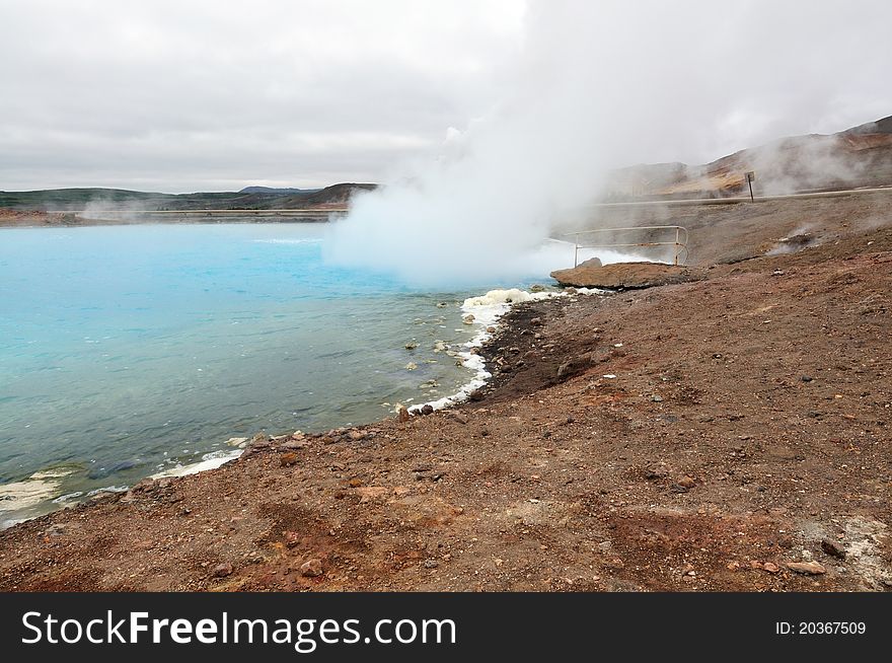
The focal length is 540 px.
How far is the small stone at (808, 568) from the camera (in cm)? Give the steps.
Edge pixels: (787, 568), (825, 568)
Real size: about 23.1 cm
Apparent size = 825 - 787 = 38 px
Distance = focal length * real size / apparent size = 540 * 23.1 / 38 = 328.3 cm
